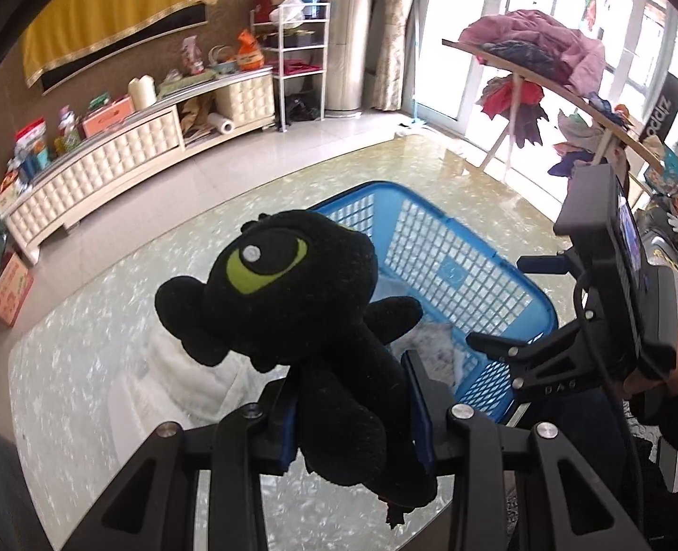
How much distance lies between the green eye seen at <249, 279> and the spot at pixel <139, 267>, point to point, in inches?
Just about 17.8 inches.

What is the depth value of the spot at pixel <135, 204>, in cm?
It's 116.3 centimeters away.

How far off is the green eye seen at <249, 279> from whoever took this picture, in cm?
It's about 7.5 centimeters away.

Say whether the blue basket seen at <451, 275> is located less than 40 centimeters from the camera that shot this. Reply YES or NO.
YES

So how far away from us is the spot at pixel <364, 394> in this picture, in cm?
The spot at pixel <364, 394> sits about 9.2 centimeters away.

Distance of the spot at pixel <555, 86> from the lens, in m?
0.398 meters or so.

